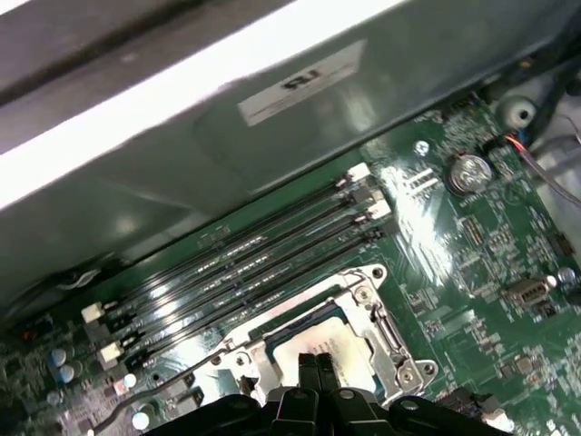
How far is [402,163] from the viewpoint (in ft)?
0.62

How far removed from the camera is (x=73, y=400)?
0.18 m

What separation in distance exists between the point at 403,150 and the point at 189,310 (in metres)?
0.14

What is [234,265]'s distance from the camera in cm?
18.5

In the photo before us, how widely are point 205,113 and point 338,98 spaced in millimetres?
48

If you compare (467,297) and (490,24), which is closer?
(490,24)

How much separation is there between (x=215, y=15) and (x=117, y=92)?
0.01 m

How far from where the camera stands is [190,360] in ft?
0.60

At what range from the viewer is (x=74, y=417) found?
0.18 meters

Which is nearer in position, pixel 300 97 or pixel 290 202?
pixel 300 97

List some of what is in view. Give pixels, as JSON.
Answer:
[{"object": "thin wire lever", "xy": [170, 381]}]

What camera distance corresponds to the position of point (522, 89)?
20.9 cm

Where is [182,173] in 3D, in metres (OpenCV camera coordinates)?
(-0.029, -0.014, 0.098)

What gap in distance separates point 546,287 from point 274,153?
0.15 meters

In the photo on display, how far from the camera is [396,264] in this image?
0.614 ft

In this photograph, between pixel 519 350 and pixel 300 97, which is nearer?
pixel 300 97

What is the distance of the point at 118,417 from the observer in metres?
0.18

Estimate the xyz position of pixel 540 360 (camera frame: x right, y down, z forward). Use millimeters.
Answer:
(131, 71, 185)
